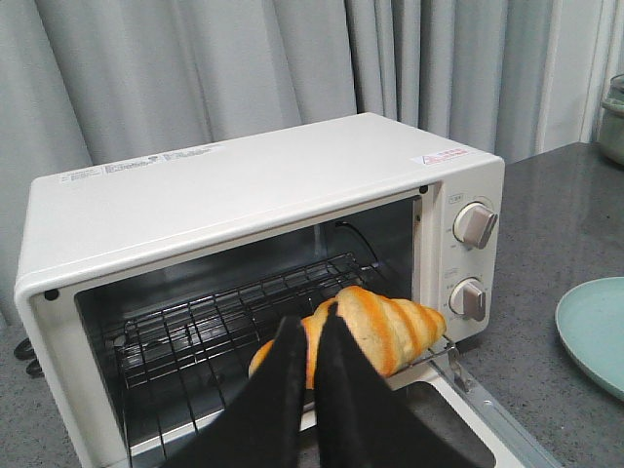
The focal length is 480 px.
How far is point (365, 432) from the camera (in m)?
0.068
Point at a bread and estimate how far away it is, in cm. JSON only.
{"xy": [393, 331], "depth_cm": 34.1}
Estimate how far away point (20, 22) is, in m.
0.479
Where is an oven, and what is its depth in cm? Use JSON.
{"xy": [166, 262], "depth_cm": 29.8}
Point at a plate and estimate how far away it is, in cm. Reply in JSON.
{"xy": [590, 311], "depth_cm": 49.5}
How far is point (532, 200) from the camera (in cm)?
75.2
